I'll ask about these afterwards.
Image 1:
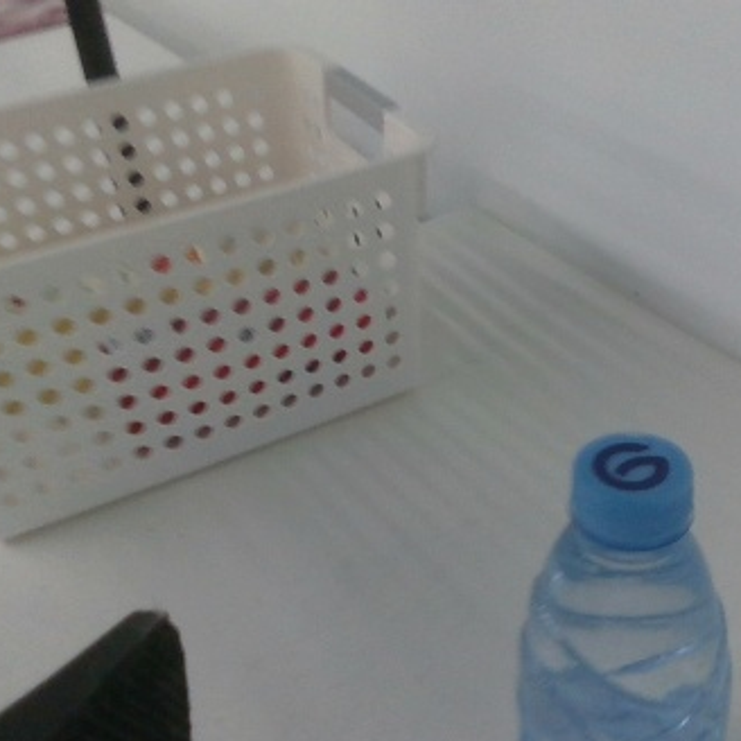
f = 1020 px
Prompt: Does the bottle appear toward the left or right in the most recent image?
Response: Right.

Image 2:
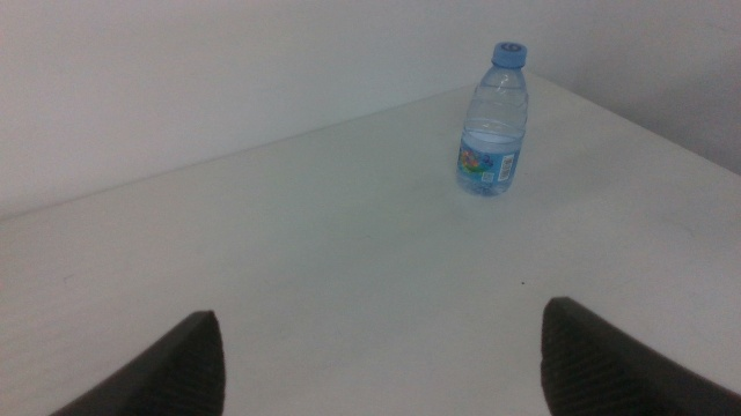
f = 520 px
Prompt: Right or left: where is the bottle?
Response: Right.

